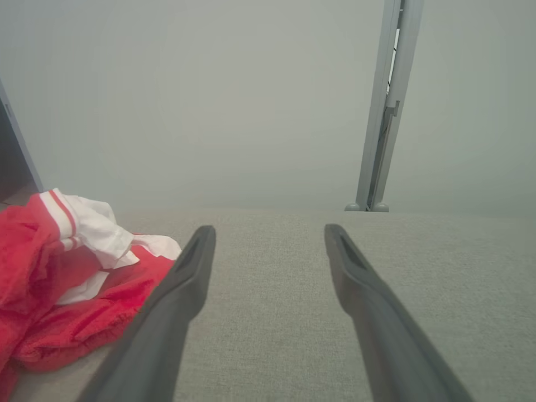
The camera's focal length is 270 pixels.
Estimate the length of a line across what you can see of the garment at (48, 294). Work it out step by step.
Physical size ≈ 14.6 cm
Edges: (48, 191), (48, 368)
Size in the image = 368 − 191 = 177 px
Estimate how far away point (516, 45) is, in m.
0.53
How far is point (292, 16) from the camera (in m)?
0.56
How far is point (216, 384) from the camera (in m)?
0.20
